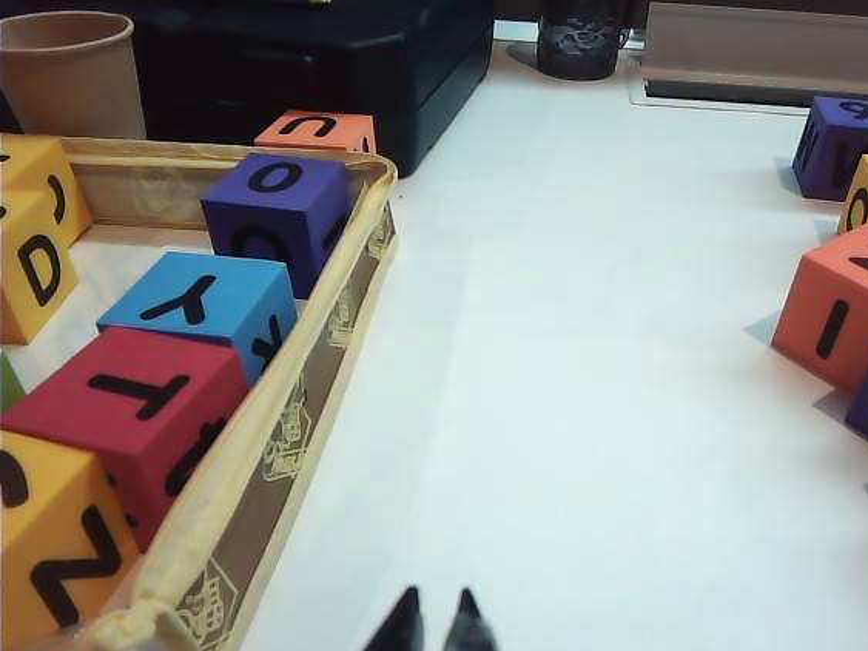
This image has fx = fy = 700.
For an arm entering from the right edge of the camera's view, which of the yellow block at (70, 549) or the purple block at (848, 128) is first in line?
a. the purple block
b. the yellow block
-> a
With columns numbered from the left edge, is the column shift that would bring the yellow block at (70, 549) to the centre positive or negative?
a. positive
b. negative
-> a
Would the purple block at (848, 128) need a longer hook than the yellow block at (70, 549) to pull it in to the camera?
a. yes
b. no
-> a
